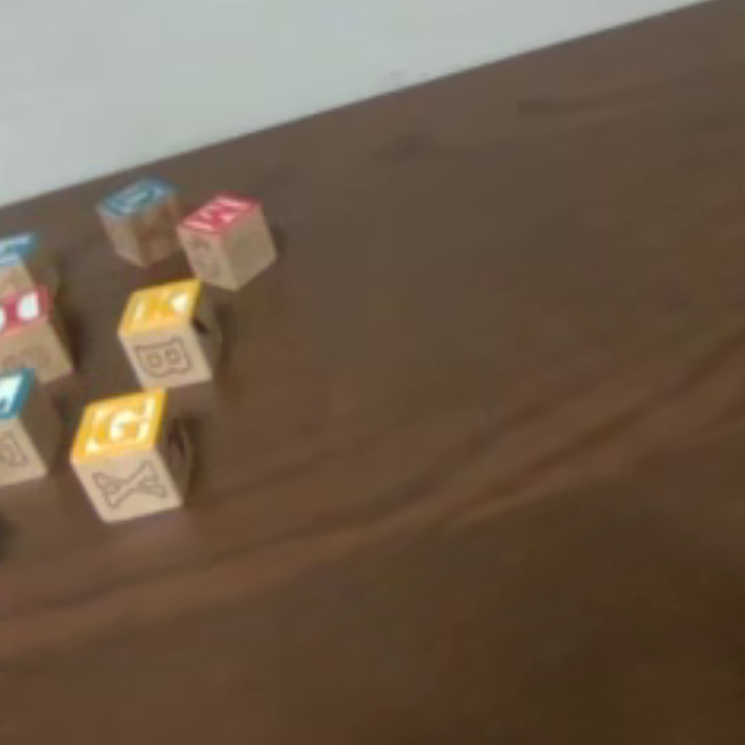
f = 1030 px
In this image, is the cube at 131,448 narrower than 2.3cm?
no
